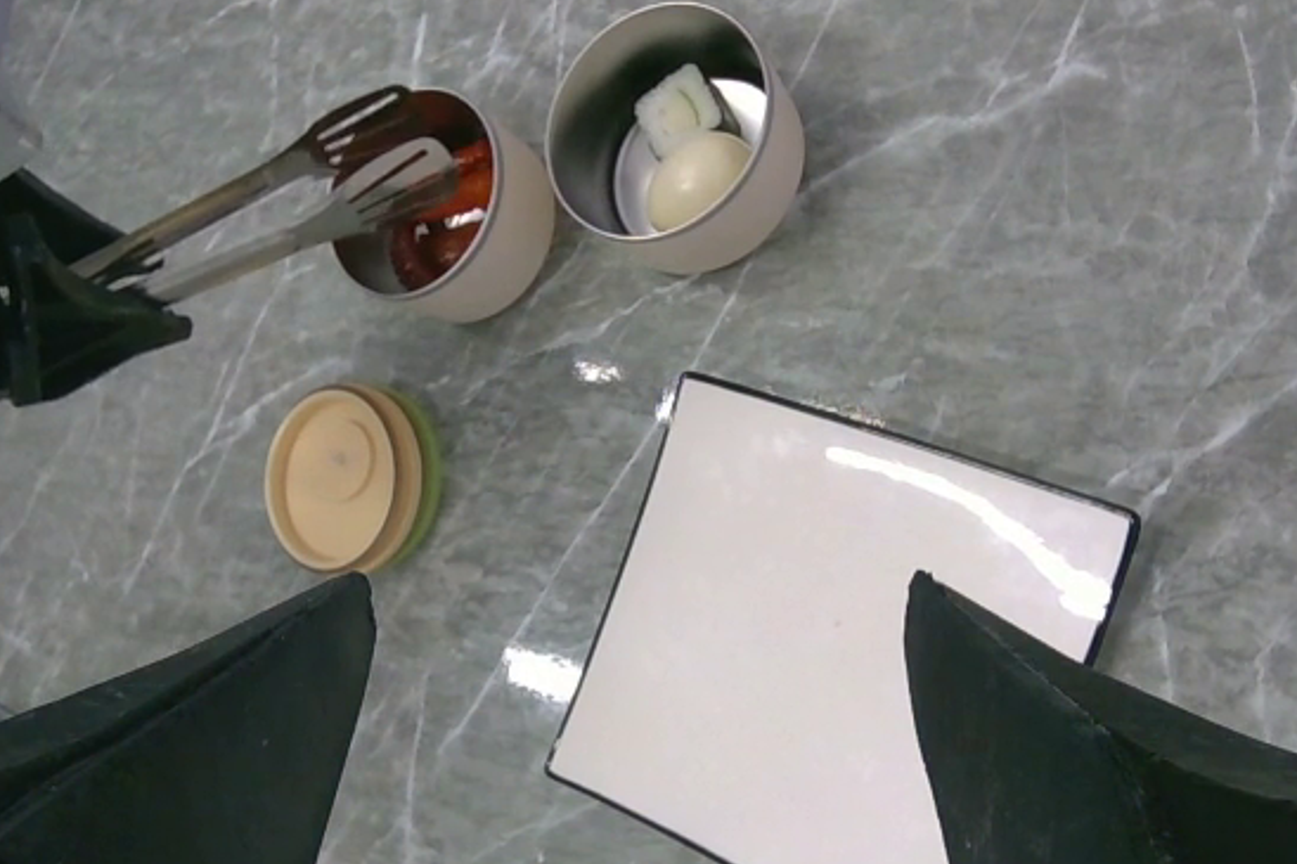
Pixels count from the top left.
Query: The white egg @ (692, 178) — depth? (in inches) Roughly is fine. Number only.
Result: 17
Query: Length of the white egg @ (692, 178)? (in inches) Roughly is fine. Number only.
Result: 2
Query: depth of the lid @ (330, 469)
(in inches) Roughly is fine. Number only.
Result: 21
